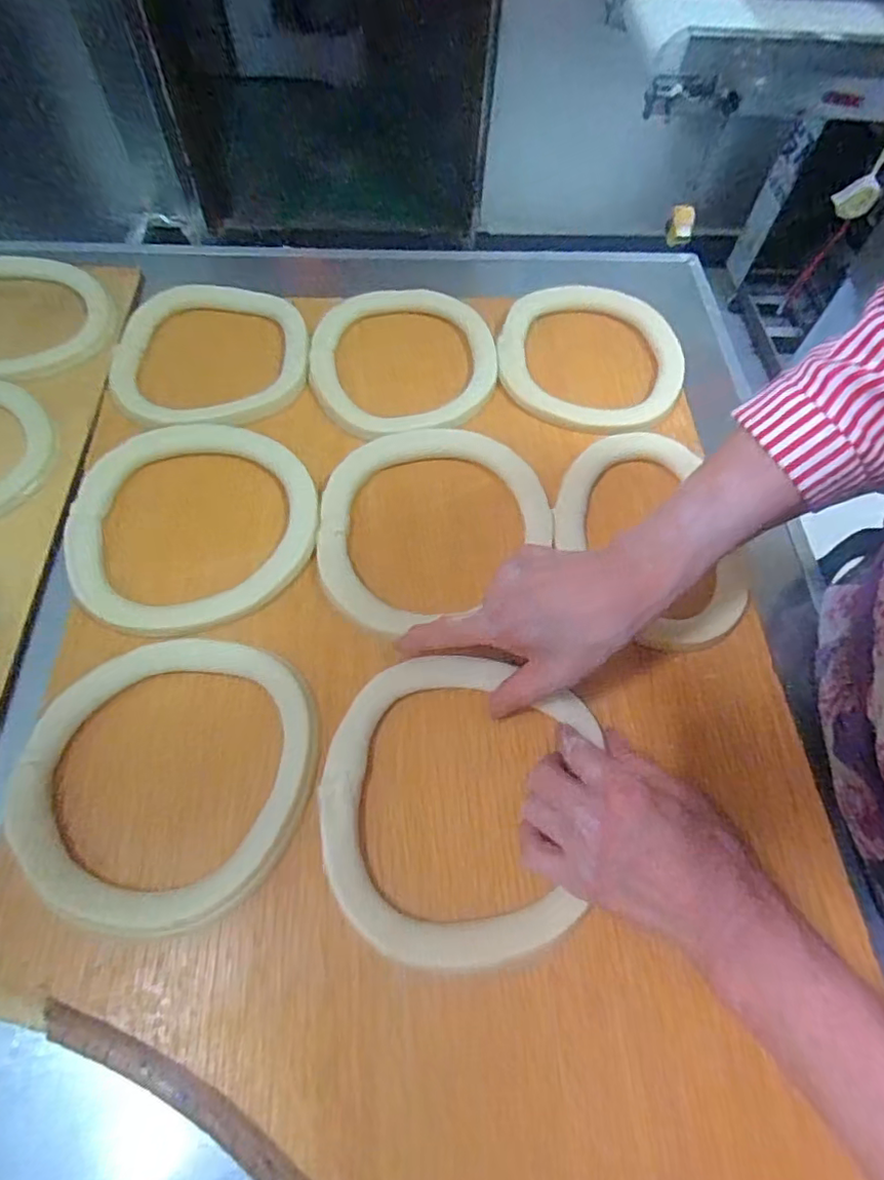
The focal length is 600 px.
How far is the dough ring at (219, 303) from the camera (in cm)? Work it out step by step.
Edges: (111, 359), (308, 358)
Actual span: about 17.2 cm
Apparent span = sqrt((308 - 111)^2 + (359 - 358)^2) = 197 px
Distance from the camera = focal length * actual span / apparent span = 600 * 17.2 / 197 = 52.4 cm
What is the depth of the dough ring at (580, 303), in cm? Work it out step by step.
Edges: (497, 358), (684, 358)
Actual span: about 17.4 cm
Apparent span = 684 - 497 = 187 px
Distance from the camera = focal length * actual span / apparent span = 600 * 17.4 / 187 = 55.8 cm
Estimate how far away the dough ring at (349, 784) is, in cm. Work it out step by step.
Edges: (456, 656), (456, 973)
Actual span: about 18.9 cm
Apparent span = 973 - 656 = 317 px
Distance from the camera = focal length * actual span / apparent span = 600 * 18.9 / 317 = 35.8 cm
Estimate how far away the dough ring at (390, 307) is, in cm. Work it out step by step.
Edges: (308, 364), (497, 364)
Actual span: about 16.8 cm
Apparent span = 497 - 308 = 189 px
Distance from the camera = focal length * actual span / apparent span = 600 * 16.8 / 189 = 53.3 cm
